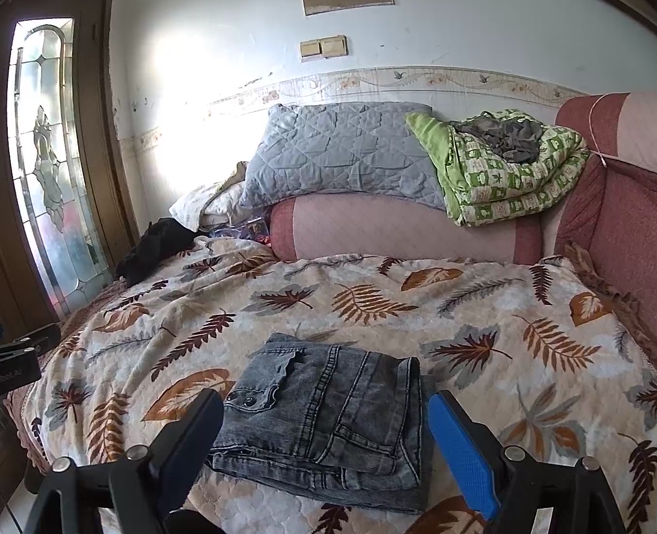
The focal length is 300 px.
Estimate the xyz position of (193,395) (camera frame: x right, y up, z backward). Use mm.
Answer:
(-193, -176, -360)

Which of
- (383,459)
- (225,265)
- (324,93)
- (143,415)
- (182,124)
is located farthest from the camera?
(182,124)

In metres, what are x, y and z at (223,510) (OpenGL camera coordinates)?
(-0.110, -0.247, -0.215)

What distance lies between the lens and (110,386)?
0.377m

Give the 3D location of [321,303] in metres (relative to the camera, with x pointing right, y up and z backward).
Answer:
(-0.013, -0.072, -0.590)

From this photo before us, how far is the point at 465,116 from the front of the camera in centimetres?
84.8

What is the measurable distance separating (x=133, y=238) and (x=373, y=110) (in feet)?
4.107

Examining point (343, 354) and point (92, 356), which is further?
point (92, 356)

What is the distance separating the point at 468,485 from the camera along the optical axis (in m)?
0.063

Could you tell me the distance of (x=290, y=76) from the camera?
0.945m

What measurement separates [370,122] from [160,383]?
2.776 ft

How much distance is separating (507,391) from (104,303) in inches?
38.48

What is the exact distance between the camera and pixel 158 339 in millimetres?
483

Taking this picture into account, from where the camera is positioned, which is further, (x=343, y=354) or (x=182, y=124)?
(x=182, y=124)

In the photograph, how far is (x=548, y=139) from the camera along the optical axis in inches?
21.75

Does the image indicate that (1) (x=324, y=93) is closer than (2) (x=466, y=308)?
No

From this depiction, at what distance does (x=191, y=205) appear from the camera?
0.925m

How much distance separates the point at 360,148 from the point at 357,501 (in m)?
0.777

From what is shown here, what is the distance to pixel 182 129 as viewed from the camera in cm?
111.7

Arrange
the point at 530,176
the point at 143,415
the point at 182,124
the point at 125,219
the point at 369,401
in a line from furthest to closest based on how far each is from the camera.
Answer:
1. the point at 125,219
2. the point at 182,124
3. the point at 530,176
4. the point at 143,415
5. the point at 369,401

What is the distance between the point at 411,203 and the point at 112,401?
0.789m

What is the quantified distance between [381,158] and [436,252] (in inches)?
11.22

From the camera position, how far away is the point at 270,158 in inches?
32.73
